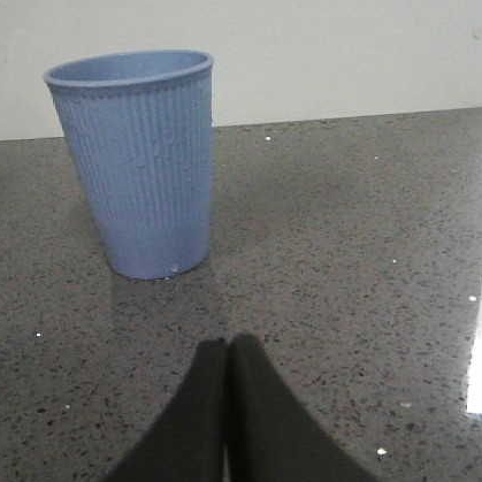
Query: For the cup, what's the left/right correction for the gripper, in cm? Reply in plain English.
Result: Centering the tool tip on the cup calls for a sideways translation of 4.0 cm to the left.
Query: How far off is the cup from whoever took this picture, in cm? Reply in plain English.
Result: The cup lies at roughly 26.2 cm from the camera.
